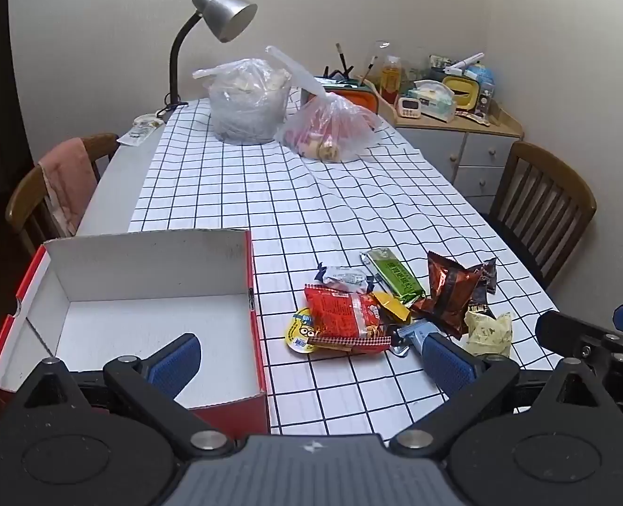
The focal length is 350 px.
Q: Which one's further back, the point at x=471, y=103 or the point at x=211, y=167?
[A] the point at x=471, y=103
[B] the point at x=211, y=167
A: A
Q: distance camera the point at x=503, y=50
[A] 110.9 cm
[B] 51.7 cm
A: A
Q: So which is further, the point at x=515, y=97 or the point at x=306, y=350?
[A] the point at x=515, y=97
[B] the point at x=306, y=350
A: A
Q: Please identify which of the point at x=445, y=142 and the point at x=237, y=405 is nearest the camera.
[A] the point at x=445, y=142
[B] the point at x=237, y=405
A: B
